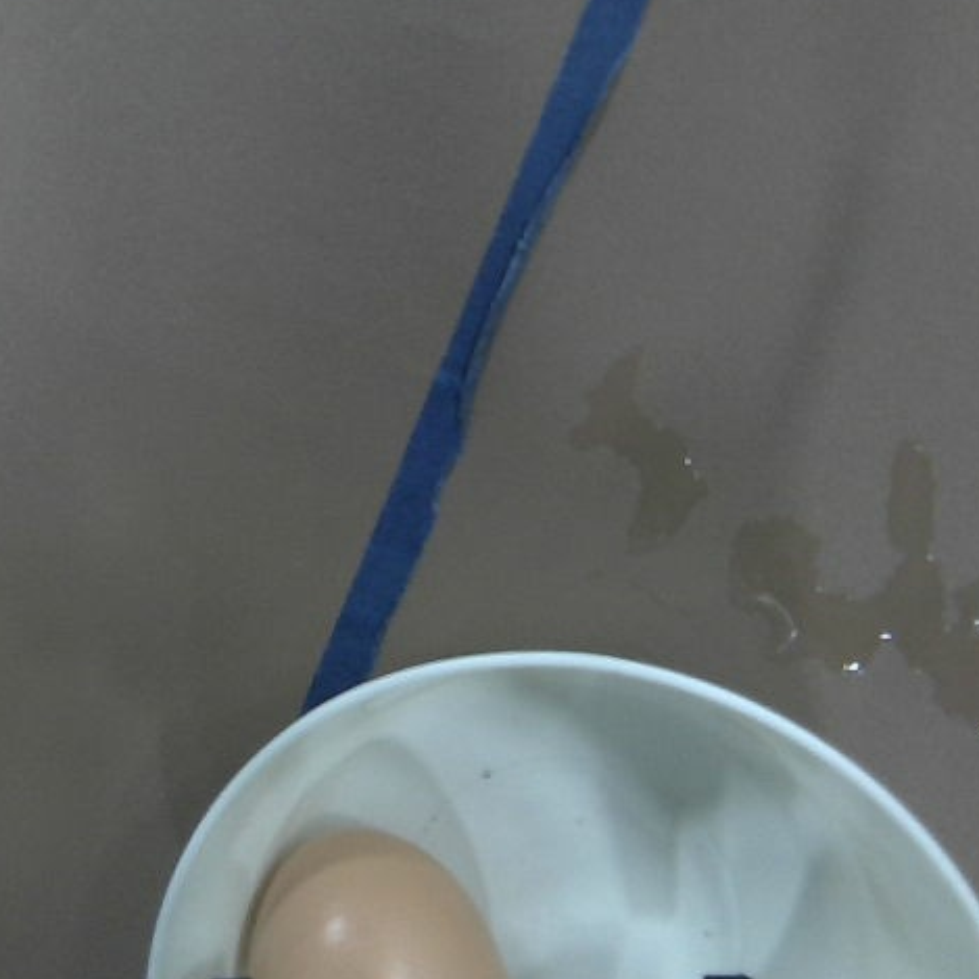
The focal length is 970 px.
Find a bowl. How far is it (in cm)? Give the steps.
Position in the image: (677, 821)
Edges: (203, 820), (915, 820)
Apparent span = 915 − 203 = 712 px
Real span ≈ 11.6 cm
Depth = focal length × real span / apparent span = 970 × 11.6 / 712 = 15.8 cm
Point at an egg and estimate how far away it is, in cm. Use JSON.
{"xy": [370, 923], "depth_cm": 15.8}
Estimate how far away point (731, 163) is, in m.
0.162
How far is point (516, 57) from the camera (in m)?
0.168
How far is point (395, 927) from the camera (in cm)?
15.8
